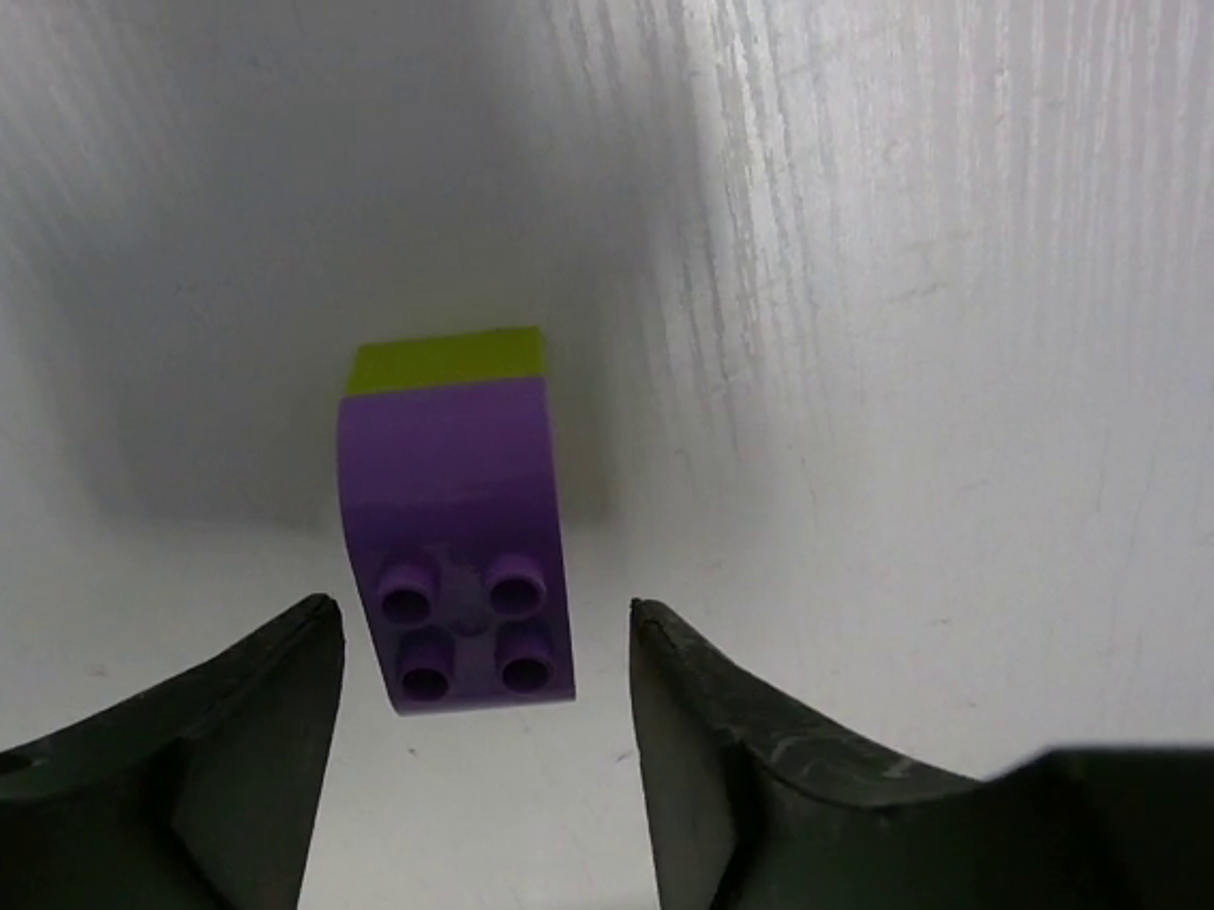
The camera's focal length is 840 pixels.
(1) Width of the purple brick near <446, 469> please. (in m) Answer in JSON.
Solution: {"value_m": 0.031}
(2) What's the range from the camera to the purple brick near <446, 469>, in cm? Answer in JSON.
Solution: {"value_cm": 12.3}
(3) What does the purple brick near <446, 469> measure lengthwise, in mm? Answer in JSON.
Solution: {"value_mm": 54}
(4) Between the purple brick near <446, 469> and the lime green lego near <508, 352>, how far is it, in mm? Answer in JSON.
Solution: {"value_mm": 26}
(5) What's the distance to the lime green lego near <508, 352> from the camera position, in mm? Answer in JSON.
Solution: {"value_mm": 138}
